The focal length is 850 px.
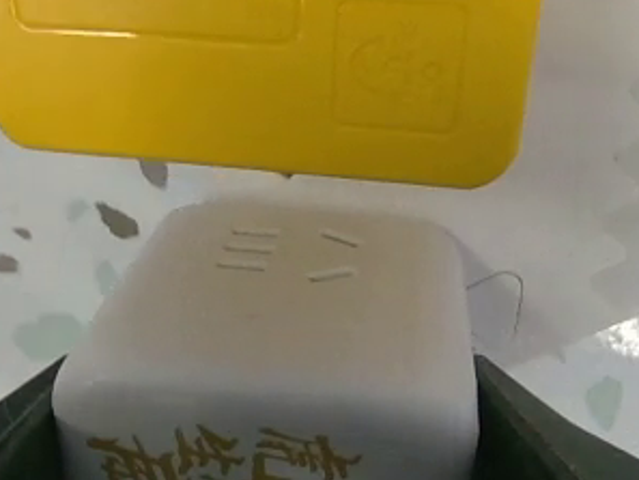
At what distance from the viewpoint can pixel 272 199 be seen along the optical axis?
0.194 meters

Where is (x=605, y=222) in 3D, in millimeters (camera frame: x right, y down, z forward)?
(66, -4, 199)

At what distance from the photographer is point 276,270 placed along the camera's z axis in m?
0.133

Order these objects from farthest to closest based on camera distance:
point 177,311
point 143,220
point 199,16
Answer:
point 143,220 → point 177,311 → point 199,16

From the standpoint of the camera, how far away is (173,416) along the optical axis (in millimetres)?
109

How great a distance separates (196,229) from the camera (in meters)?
0.148

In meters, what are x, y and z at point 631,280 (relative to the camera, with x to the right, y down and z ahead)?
(0.074, 0.010, 0.205)

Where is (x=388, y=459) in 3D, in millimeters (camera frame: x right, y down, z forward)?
(9, 28, 108)

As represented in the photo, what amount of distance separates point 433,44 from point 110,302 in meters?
0.062

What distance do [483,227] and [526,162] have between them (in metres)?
0.018

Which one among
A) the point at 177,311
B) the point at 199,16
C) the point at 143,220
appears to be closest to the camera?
the point at 199,16

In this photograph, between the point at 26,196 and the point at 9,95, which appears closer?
the point at 9,95

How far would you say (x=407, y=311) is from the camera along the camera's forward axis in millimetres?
125

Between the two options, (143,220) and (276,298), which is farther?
(143,220)

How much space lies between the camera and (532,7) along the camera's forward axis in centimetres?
8.8

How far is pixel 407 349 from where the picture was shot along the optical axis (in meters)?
0.116

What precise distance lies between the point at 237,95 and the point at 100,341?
4.2 centimetres

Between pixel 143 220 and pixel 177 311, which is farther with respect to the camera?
pixel 143 220

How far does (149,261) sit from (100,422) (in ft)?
0.106

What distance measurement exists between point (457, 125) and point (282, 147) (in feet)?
0.063

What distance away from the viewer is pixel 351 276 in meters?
0.132

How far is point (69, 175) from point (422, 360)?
0.142 meters

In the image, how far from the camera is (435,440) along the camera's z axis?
10.7 centimetres
